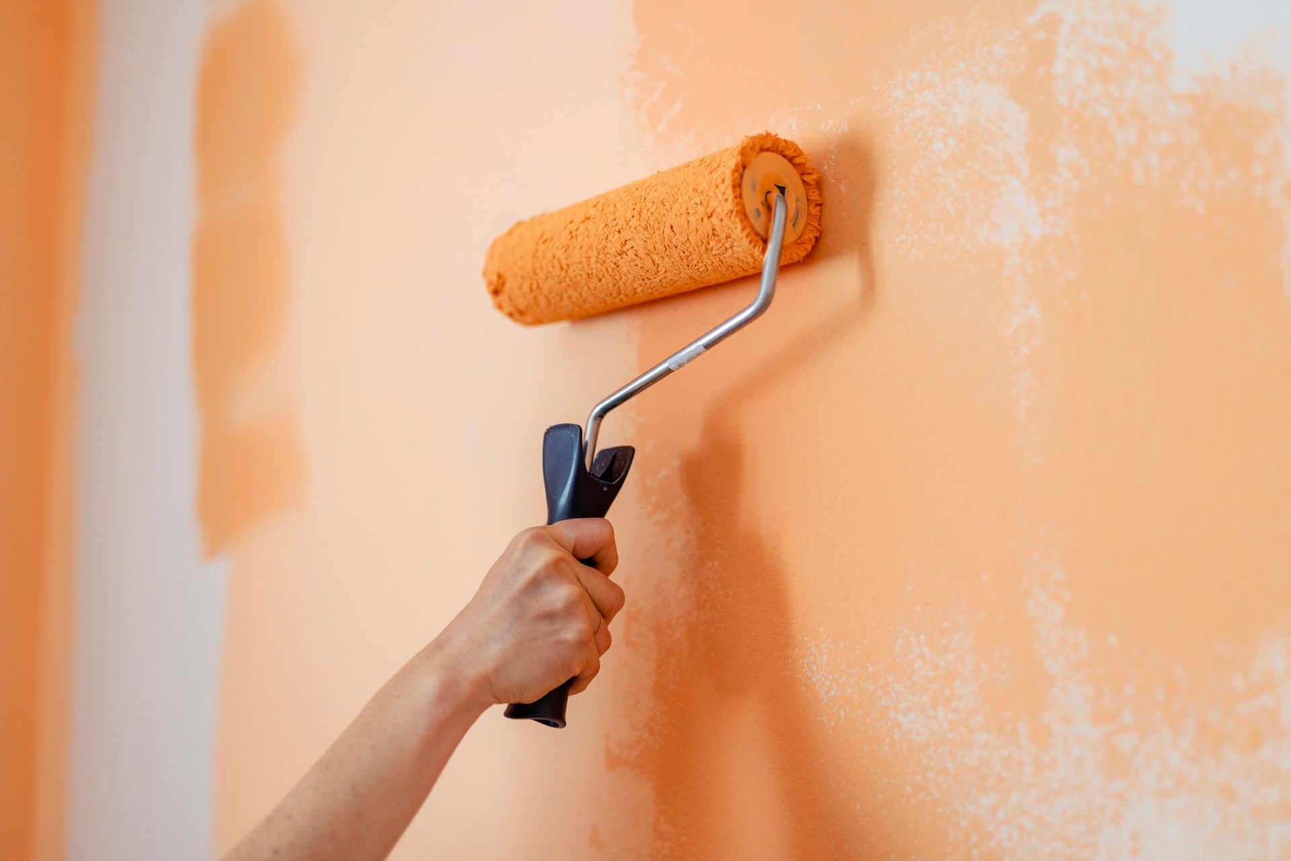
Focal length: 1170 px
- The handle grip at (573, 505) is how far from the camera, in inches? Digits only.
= 22.2
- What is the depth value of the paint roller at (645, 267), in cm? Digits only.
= 56.7
